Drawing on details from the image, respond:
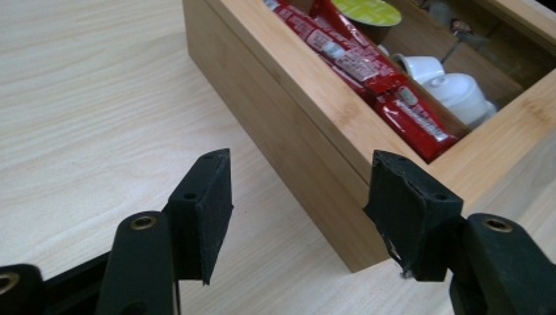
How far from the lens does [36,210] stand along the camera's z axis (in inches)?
6.82

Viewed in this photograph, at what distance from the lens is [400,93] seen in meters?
0.17

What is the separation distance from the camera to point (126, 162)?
0.20 meters

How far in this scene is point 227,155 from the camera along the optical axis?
0.328 feet

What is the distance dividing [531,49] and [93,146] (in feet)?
1.13

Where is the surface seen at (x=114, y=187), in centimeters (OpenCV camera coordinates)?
(-10.9, 1.9, 18.8)

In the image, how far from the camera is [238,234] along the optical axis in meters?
0.18

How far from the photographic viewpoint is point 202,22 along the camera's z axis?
0.677 ft

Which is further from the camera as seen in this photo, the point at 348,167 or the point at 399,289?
the point at 399,289

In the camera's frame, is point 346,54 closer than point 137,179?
Yes

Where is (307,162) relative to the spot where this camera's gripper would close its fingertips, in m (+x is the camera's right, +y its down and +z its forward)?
(0.008, -0.005, 0.054)

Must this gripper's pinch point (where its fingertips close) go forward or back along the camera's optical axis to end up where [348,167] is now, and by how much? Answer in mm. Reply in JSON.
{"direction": "forward", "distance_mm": 25}

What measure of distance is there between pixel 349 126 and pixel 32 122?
22.2 cm

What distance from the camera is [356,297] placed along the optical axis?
0.18 metres

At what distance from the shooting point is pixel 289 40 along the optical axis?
15.9 cm

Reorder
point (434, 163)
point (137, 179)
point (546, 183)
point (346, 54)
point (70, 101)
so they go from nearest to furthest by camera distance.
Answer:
point (434, 163)
point (346, 54)
point (137, 179)
point (70, 101)
point (546, 183)

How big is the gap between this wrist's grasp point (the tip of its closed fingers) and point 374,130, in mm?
46

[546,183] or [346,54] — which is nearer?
[346,54]

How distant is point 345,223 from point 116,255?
0.13 m

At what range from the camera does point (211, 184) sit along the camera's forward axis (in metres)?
0.08

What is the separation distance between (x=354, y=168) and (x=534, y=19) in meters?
0.21

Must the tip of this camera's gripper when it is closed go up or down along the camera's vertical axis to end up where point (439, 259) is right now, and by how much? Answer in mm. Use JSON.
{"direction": "down", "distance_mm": 19}

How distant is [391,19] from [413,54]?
1.98 inches

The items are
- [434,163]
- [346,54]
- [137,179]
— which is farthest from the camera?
[137,179]

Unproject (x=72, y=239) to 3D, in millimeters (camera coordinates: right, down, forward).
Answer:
(-122, 49, 168)

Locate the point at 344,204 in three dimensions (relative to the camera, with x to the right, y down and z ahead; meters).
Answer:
(0.036, 0.025, 0.155)

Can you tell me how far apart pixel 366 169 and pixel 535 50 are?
0.691 feet
